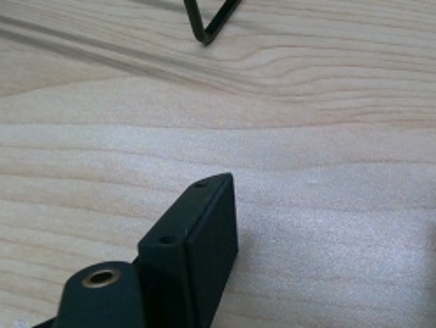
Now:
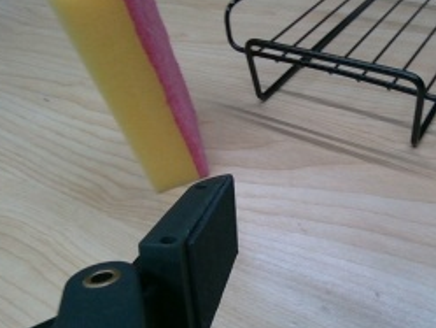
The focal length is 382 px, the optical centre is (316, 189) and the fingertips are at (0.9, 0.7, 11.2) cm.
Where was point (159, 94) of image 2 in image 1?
out of view
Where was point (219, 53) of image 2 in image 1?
out of view
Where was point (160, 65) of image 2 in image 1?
out of view
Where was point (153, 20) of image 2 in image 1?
out of view
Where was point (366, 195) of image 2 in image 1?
[123, 126]
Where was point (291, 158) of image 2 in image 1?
[14, 77]
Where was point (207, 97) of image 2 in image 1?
out of view
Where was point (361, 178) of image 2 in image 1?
[119, 99]
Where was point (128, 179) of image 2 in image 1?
out of view
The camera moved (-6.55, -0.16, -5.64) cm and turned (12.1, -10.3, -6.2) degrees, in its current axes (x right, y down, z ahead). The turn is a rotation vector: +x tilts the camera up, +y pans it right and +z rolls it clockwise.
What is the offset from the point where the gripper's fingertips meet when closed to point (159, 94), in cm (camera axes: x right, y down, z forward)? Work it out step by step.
Same point in image 1: out of view, so can't triangulate
Depth by eye ≈ 16.9 cm
Right of the camera = (x - centre x) · depth / focal length = (159 - 316) · 16.9 / 382 = -6.9 cm
Down from the camera = (y - centre y) · depth / focal length = (94 - 189) · 16.9 / 382 = -4.2 cm
Offset = (right, down, depth) - fingertips = (-6.9, -4.2, 16.9) - (0.9, 0.7, 11.2) = (-7.8, -4.9, 5.7) cm
Between the fingers? no
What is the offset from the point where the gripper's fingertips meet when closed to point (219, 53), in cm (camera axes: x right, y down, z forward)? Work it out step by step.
Same point in image 1: out of view, so can't triangulate
Depth by eye ≈ 30.6 cm
Right of the camera = (x - centre x) · depth / focal length = (219 - 316) · 30.6 / 382 = -7.8 cm
Down from the camera = (y - centre y) · depth / focal length = (53 - 189) · 30.6 / 382 = -10.9 cm
Offset = (right, down, depth) - fingertips = (-7.8, -10.9, 30.6) - (0.9, 0.7, 11.2) = (-8.7, -11.6, 19.4) cm
Between the fingers? no
